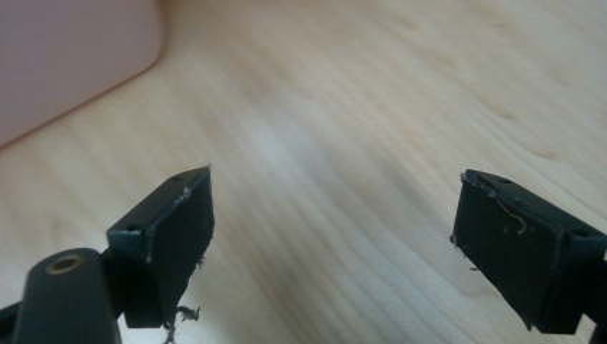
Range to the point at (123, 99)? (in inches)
About 6.0 in.
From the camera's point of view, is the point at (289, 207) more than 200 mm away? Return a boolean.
false
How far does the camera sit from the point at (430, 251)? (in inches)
Approximately 5.9 in.
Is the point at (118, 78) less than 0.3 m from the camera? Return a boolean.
true
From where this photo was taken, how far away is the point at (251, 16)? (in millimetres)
Roughly 185 mm from the viewpoint.
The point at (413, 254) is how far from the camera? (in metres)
Maybe 0.149 m.
